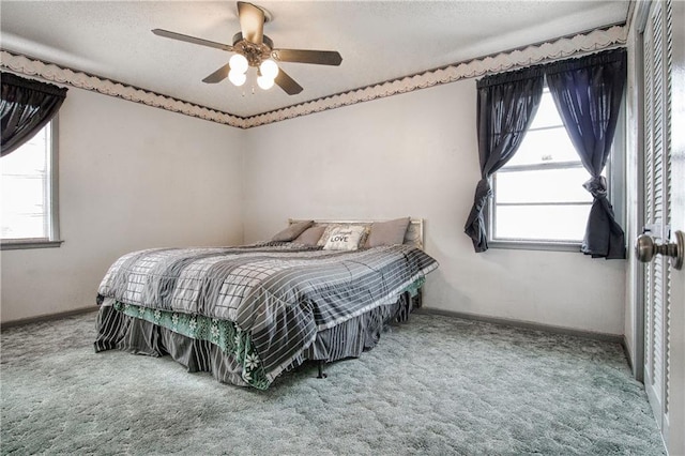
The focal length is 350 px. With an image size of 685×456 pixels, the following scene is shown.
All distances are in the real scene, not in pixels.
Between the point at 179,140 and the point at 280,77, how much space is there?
2382mm

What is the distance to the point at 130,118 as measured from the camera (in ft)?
13.4

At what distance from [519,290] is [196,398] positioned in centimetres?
282

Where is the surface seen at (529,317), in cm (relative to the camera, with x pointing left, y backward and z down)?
(-172, -322, 82)

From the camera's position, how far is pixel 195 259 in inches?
97.7

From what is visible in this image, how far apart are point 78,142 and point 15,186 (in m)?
0.70

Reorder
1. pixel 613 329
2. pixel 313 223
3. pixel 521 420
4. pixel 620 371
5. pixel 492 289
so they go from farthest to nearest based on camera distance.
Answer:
pixel 313 223
pixel 492 289
pixel 613 329
pixel 620 371
pixel 521 420

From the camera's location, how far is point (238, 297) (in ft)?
6.55

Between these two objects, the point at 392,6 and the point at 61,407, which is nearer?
the point at 61,407

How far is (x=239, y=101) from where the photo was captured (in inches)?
183

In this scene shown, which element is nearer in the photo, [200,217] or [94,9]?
[94,9]

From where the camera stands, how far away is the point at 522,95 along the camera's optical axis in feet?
10.3

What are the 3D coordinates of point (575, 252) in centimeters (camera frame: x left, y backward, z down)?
(-200, -300, 21)

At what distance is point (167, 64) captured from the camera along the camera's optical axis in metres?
3.55

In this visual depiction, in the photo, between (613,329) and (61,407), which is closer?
(61,407)

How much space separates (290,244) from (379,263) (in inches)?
56.5

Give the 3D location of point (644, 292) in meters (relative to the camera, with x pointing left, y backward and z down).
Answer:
(-1.82, -2.11, 0.39)

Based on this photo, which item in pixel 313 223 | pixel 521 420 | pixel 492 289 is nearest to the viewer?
pixel 521 420

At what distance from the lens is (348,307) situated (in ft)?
7.48

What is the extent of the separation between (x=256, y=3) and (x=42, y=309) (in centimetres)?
353

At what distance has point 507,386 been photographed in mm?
2078

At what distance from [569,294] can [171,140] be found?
4742mm

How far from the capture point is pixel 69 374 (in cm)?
224
